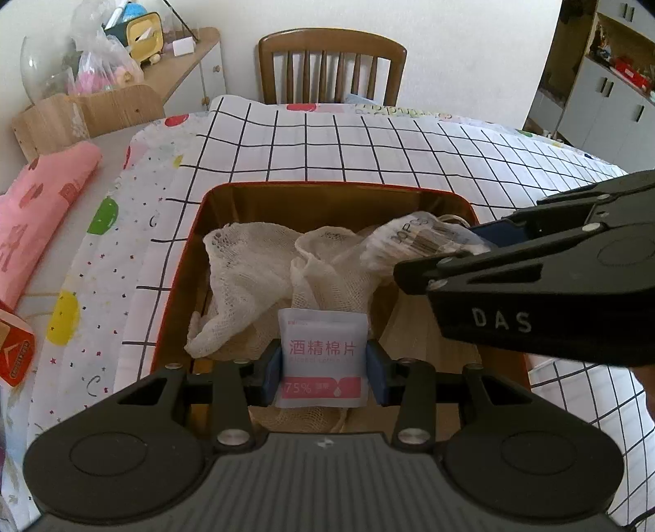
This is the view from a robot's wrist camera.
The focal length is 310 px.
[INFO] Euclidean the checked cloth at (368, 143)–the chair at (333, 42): 68.1 cm.
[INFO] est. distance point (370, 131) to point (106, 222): 32.6 cm.
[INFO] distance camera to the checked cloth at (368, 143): 34.3 cm.
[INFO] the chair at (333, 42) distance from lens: 75.9 cm.
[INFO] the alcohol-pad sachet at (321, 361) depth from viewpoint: 13.6 cm.
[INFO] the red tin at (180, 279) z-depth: 15.1 cm.
